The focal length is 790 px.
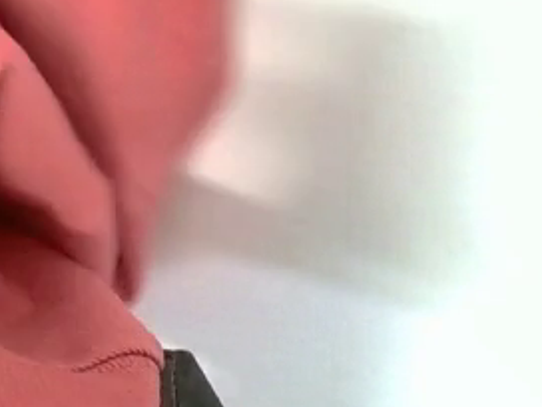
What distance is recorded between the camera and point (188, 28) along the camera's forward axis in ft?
0.499

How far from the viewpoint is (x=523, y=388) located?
160 millimetres

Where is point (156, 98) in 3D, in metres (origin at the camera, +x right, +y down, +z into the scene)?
(-0.023, -0.020, 0.154)

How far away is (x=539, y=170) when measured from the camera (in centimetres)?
14.4

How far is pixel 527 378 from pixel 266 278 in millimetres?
56

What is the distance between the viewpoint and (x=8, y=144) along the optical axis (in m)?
0.132

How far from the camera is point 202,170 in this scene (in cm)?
16.9

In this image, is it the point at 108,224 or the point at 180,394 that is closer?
the point at 180,394

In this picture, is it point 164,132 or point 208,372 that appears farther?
point 208,372

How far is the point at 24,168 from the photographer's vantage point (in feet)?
0.446

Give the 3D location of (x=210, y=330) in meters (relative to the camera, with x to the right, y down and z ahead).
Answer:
(-0.015, 0.030, 0.183)

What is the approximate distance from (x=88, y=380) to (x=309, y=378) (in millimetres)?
75

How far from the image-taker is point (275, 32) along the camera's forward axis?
0.152m

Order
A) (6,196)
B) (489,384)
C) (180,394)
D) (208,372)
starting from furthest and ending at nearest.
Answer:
(208,372)
(489,384)
(6,196)
(180,394)

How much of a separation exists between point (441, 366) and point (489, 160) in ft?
0.147

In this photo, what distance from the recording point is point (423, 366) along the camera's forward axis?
0.166 meters

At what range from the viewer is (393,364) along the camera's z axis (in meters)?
0.168

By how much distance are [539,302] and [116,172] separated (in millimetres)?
84

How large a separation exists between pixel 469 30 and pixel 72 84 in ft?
0.230

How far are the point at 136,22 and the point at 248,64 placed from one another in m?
0.024

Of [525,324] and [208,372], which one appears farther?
[208,372]

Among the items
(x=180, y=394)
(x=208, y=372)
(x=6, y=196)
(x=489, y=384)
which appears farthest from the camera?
(x=208, y=372)

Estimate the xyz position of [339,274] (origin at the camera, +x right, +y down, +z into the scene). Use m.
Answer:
(0.014, 0.015, 0.166)
